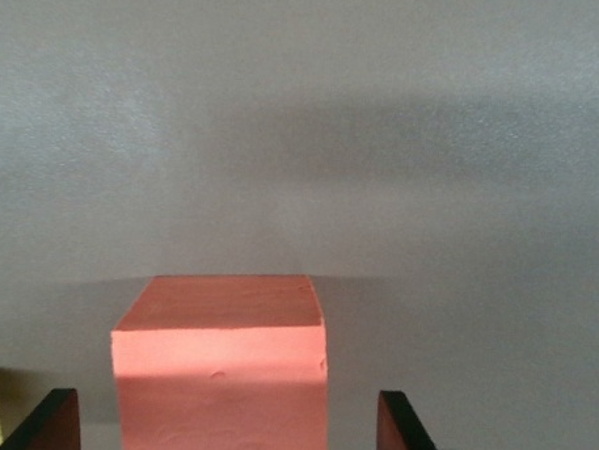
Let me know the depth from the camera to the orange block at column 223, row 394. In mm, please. It's about 144 millimeters away.
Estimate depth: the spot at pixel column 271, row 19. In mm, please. The spot at pixel column 271, row 19 sits about 185 millimeters away.
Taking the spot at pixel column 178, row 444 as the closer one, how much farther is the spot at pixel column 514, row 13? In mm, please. Around 46 millimeters deeper.
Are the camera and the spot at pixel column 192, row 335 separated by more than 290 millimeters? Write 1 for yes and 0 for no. 0
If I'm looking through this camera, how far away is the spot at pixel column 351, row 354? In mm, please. Its depth is about 211 millimeters.
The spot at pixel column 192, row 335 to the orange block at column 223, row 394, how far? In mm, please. That's roughly 20 millimeters.
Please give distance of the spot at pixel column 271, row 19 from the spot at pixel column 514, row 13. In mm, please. Roughly 89 millimeters in a straight line.
